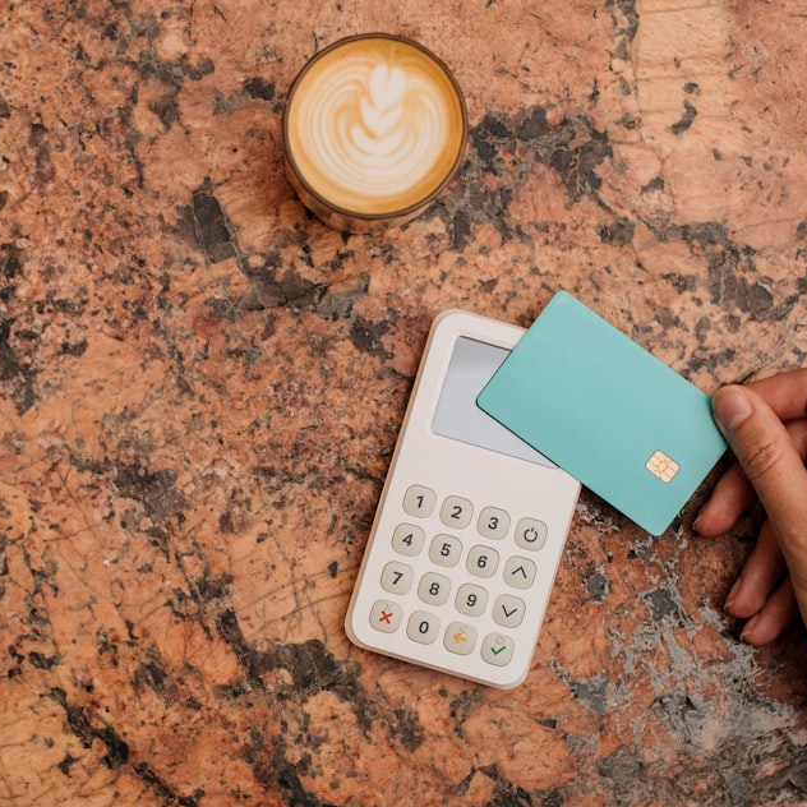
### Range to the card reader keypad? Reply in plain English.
In this image, the depth of the card reader keypad is roughly 42.8 cm.

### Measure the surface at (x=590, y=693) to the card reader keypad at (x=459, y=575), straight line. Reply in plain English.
distance from the surface at (x=590, y=693) to the card reader keypad at (x=459, y=575) is roughly 7.2 cm

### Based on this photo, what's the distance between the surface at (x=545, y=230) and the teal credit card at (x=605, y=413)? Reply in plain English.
The teal credit card at (x=605, y=413) lies at a distance from the surface at (x=545, y=230) of about 7.7 cm.

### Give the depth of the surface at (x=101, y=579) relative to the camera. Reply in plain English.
From where the picture was taken, the surface at (x=101, y=579) is about 42.5 cm away.

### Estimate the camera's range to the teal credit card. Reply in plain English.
The teal credit card sits 43.3 cm from the camera.

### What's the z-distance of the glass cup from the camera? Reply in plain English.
From the lens, the glass cup is about 39.4 cm away.

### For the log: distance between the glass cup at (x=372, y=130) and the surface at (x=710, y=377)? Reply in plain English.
A straight line from the glass cup at (x=372, y=130) to the surface at (x=710, y=377) would be 17.1 cm long.

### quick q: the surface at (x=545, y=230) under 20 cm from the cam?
no

